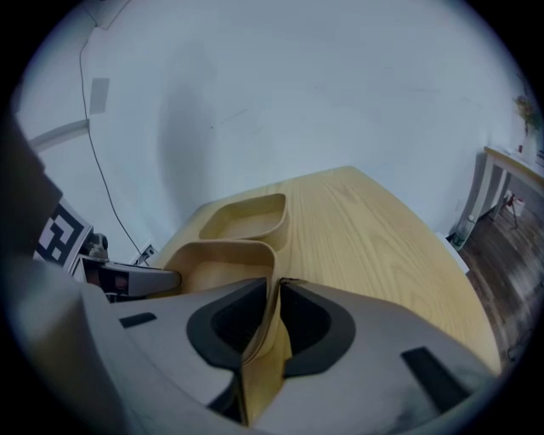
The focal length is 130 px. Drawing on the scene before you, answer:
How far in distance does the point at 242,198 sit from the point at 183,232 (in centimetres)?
22.2

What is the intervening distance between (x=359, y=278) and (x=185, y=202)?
638mm

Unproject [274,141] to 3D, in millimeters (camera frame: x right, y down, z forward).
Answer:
(6, -220, 348)

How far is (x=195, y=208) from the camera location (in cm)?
52.2

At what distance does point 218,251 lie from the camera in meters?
0.160

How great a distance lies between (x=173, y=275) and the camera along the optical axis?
146 millimetres

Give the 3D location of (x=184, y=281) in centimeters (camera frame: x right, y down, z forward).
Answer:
(-13.1, 9.7, 15.5)

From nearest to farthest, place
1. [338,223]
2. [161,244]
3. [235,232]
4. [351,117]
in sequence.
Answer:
[338,223]
[235,232]
[351,117]
[161,244]

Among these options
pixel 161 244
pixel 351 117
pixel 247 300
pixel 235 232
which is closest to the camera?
pixel 247 300

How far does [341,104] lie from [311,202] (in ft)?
0.988

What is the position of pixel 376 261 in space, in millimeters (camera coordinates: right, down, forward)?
(121, 53, 122)

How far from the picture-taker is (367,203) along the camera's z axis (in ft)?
0.659

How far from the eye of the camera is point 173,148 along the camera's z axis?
0.375m

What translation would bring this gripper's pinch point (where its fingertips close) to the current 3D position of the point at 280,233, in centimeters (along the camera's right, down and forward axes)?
(1.8, -2.9, 6.7)

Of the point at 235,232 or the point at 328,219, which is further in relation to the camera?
the point at 235,232

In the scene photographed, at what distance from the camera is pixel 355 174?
298 millimetres

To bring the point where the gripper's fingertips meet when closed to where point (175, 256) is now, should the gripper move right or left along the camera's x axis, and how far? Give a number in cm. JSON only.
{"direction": "left", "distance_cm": 13.1}

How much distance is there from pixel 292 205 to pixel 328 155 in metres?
0.216

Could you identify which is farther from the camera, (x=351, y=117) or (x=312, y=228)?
(x=351, y=117)

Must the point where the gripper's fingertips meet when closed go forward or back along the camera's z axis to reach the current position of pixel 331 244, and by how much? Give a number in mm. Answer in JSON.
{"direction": "forward", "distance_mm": 59}

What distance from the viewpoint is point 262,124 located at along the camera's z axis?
323 mm

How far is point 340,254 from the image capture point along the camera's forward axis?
5.86 inches

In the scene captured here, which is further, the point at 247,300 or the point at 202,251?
the point at 202,251

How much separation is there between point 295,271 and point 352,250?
0.078 meters

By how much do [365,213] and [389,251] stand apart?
0.079 meters

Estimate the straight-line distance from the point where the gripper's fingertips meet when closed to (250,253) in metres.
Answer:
0.046

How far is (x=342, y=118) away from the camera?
28.4 centimetres
